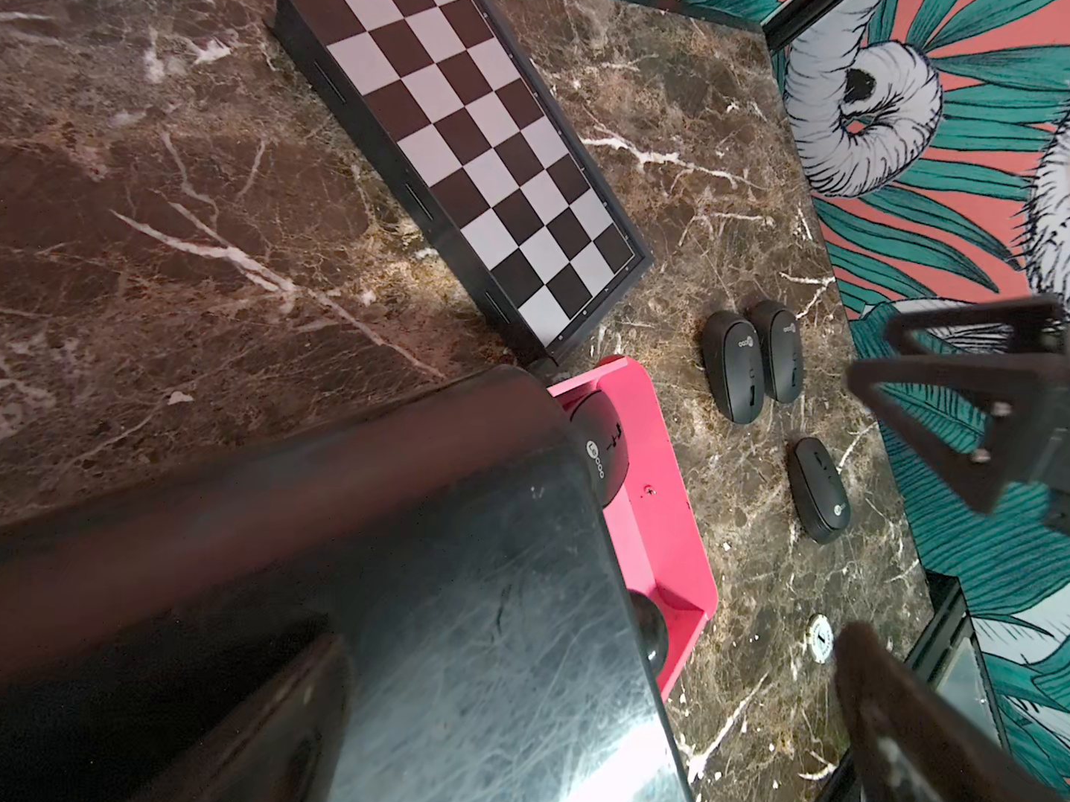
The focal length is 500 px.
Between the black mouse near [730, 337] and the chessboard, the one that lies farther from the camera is the black mouse.
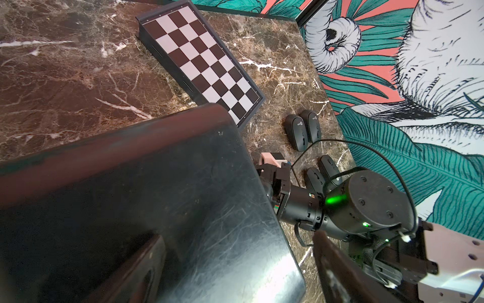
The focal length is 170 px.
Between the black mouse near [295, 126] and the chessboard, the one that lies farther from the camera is the black mouse.
